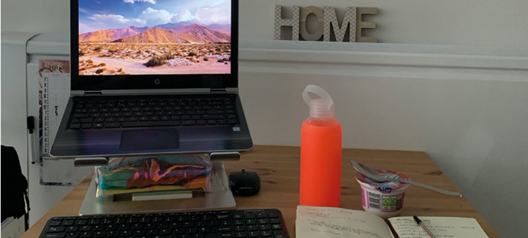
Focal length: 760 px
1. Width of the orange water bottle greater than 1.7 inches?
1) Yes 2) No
1
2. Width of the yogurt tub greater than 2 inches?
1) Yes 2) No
1
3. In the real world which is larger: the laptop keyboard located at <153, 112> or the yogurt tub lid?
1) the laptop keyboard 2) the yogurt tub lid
1
